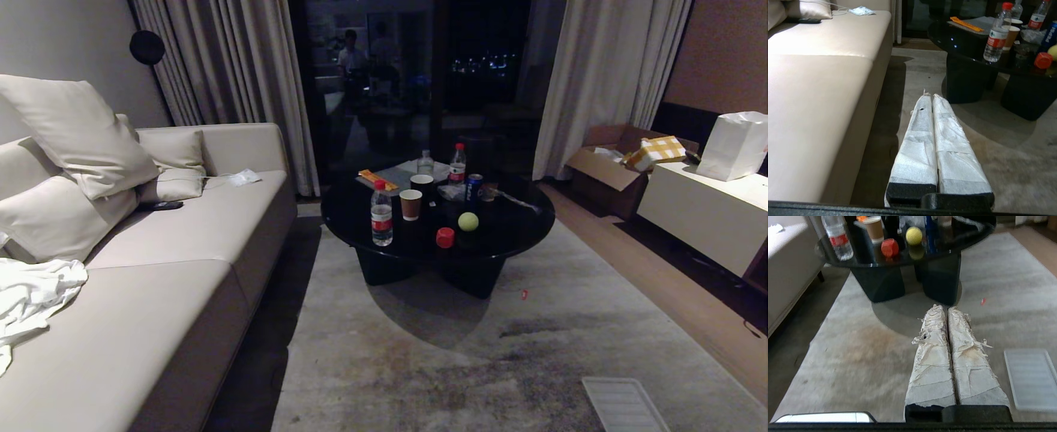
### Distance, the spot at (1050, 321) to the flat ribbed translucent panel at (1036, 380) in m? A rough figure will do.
~0.4 metres

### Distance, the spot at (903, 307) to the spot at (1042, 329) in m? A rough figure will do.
~0.8 metres

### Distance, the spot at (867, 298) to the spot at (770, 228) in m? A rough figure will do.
~0.8 metres

